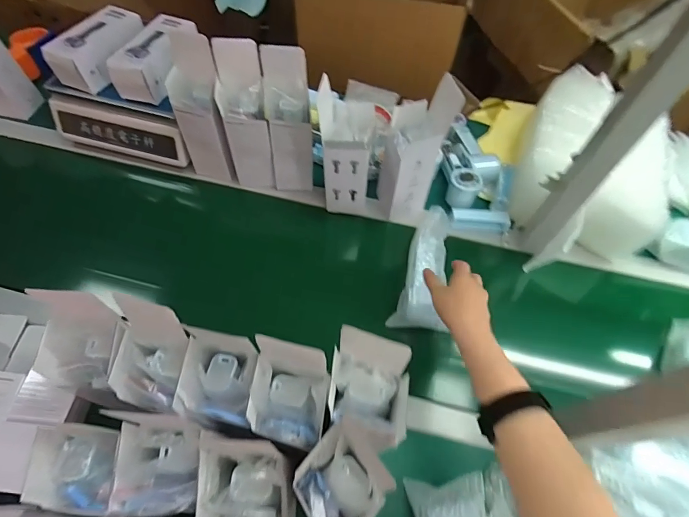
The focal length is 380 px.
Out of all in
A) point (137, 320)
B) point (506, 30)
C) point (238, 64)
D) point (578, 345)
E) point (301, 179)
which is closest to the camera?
point (137, 320)

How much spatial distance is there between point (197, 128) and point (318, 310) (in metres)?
0.46

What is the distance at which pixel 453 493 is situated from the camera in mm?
453

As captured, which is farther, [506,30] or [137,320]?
[506,30]

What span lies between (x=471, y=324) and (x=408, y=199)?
33.5 centimetres

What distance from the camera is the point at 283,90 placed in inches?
24.53

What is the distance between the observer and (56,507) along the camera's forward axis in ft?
1.17

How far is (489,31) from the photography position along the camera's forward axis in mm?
1267

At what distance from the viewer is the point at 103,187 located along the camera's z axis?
3.193 ft

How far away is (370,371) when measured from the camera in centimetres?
39.6

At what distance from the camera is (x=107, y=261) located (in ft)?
3.34

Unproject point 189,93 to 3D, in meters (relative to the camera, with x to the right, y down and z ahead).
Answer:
(-0.256, -0.273, 0.631)

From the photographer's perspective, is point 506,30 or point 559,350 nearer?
point 559,350

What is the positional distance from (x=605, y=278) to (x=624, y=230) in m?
0.14

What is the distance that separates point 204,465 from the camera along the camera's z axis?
34.9 cm

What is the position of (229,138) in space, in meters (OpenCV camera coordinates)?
(-0.196, -0.204, 0.649)

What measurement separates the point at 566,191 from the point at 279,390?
492mm

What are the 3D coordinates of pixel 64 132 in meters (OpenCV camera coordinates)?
(-0.555, -0.249, 0.758)

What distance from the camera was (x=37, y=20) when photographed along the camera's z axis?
4.297 ft

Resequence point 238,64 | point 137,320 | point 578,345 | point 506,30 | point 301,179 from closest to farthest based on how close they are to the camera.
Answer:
point 137,320 < point 238,64 < point 301,179 < point 578,345 < point 506,30

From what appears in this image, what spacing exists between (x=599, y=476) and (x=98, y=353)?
0.59m

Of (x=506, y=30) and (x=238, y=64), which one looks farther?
(x=506, y=30)

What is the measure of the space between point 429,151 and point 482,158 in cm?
19.4
